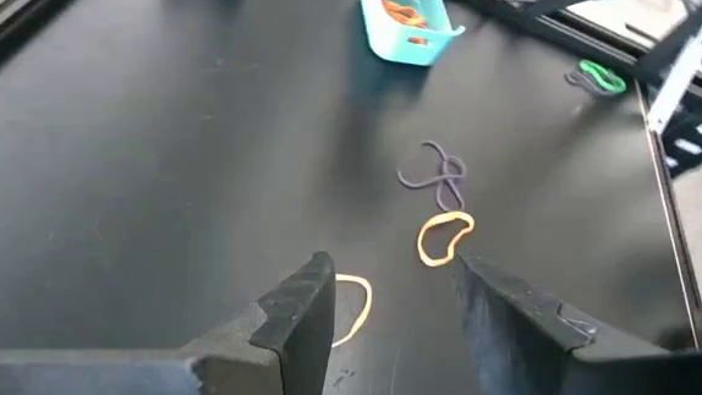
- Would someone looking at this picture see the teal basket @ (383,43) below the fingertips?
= no
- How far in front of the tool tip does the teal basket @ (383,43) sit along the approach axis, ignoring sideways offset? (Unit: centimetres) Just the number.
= 36.7
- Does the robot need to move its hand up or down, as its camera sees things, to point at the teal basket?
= up
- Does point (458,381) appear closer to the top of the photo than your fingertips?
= no
